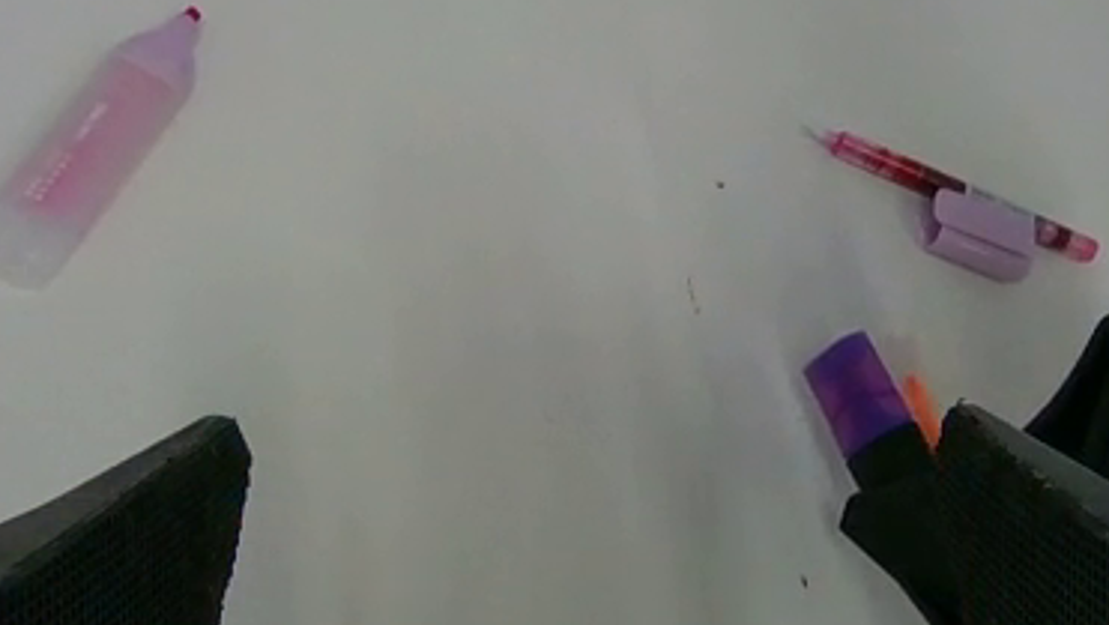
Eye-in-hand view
To get to the pale purple pen cap located at 850,378, does the pale pink pen located at 73,174 need to travel up or down in the frame?
Down

If the pale purple pen cap located at 850,378 stays put, which way does the pale pink pen located at 73,174 go to reach it, right or left?
Right

Is the pale purple pen cap located at 850,378 narrow enough to fit between gripper fingers opened all the way to 40 mm? Yes or no?
Yes

